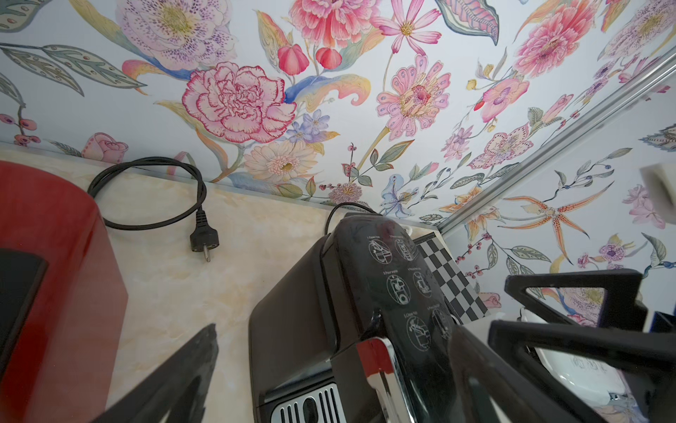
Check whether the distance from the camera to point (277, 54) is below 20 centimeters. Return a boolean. False
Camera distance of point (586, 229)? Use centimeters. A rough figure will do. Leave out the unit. 59
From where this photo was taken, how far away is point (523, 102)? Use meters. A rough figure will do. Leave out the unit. 0.51
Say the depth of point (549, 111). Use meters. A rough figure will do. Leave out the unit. 0.56
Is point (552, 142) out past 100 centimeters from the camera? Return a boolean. False
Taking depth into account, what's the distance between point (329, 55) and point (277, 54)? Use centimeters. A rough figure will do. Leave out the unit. 7
